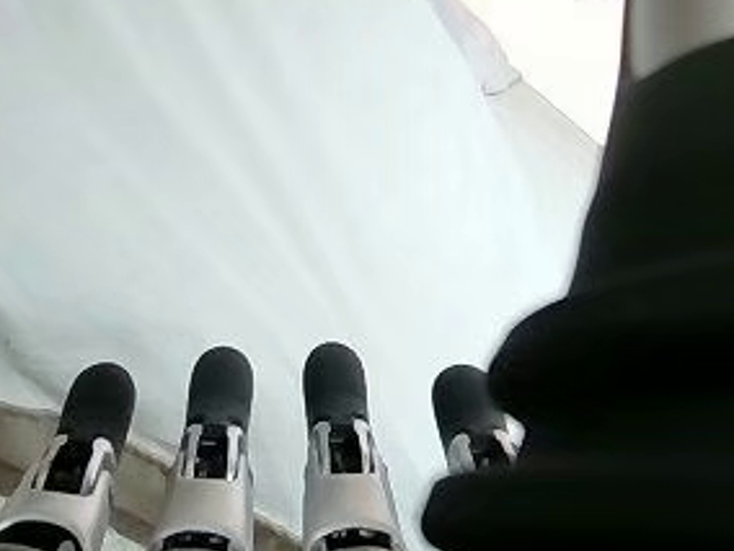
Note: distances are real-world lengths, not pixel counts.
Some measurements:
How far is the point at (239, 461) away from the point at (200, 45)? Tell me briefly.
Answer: Somewhere around 457 millimeters.
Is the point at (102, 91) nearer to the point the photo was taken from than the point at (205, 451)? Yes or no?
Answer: no
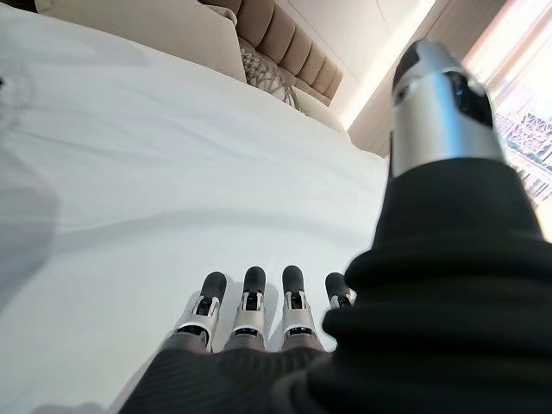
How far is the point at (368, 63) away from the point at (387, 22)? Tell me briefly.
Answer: Somewhere around 260 millimeters.
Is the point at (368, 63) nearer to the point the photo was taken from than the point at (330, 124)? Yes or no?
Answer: no
